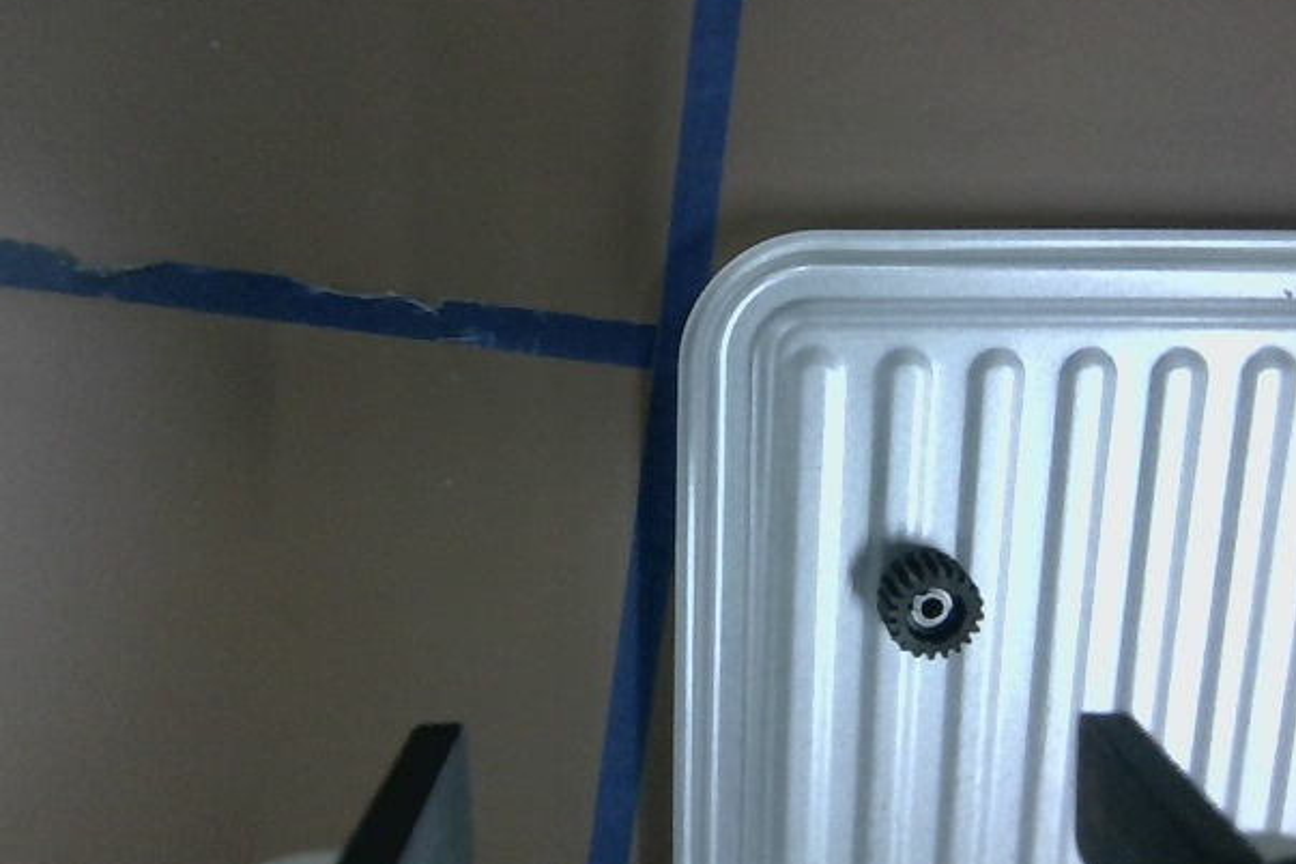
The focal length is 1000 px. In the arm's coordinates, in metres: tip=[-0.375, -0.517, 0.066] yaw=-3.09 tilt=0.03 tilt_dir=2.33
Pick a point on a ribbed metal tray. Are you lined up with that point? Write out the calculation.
Ribbed metal tray: at (1125, 422)
Spot straight below the gripper: (740, 595)
Offset right in the image ~ 0.085 m
Offset up in the image ~ 0.038 m
Image right, in the arm's axes = (cos(yaw), sin(yaw)) = (cos(-3.09), sin(-3.09)) = (-0.999, -0.052)
Image up, in the arm's axes = (-sin(yaw), cos(yaw)) = (0.052, -0.999)
Move = offset right * image right + offset up * image up = 0.085 * (-0.999, -0.052) + 0.038 * (0.052, -0.999) = (-0.083, -0.042) m
Target = tip + move = (-0.375, -0.517) + (-0.083, -0.042) = (-0.458, -0.559) m
Length of the move = sqrt((-0.083)**2 + (-0.042)**2) = 0.093 m
Lined up (within 0.02 m)? 0.093 >= 0.02, so no
